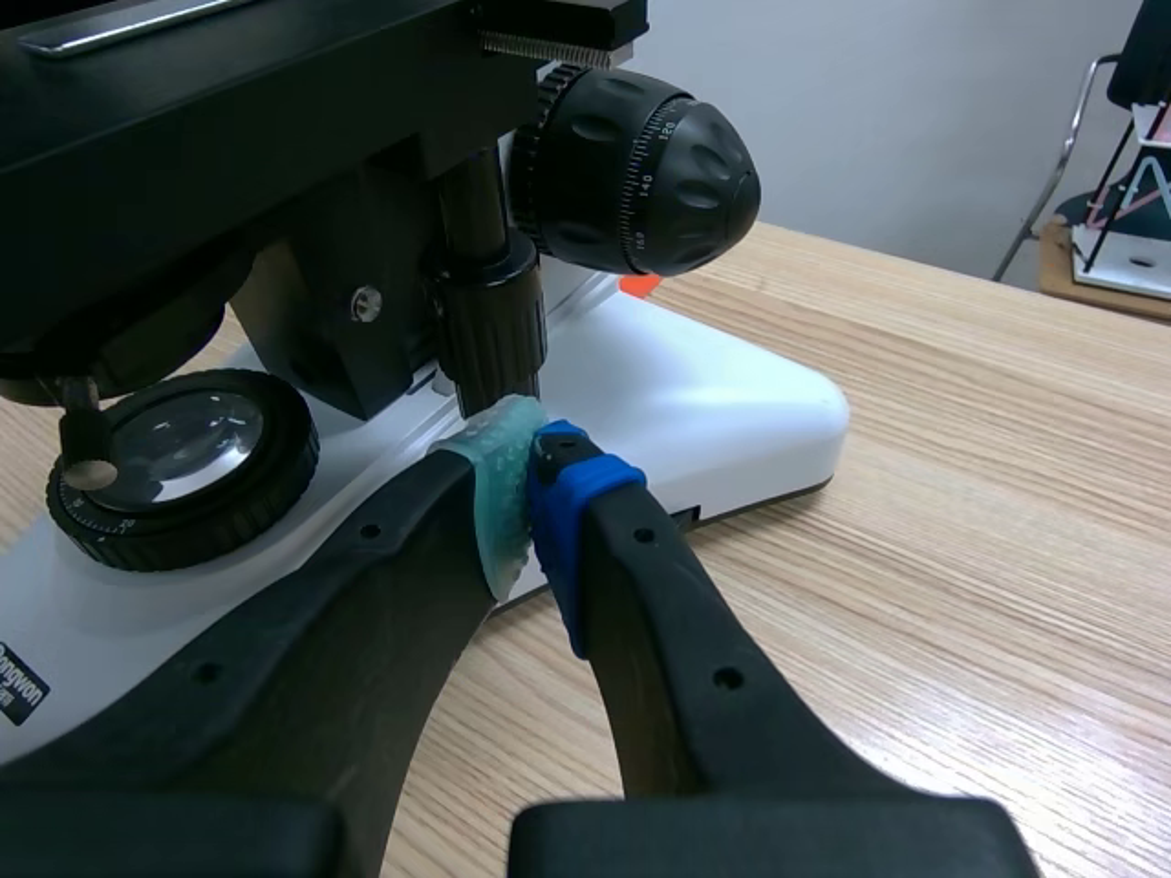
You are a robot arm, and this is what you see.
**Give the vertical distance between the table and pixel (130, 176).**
0.178 m

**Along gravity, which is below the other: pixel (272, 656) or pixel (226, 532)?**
pixel (226, 532)

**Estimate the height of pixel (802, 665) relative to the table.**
0.000 m

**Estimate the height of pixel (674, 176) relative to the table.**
0.134 m

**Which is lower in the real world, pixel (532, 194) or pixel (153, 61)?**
pixel (532, 194)

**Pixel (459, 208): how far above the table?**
0.146 m

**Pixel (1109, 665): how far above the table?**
0.000 m

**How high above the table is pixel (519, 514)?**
0.118 m

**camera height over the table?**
0.215 m

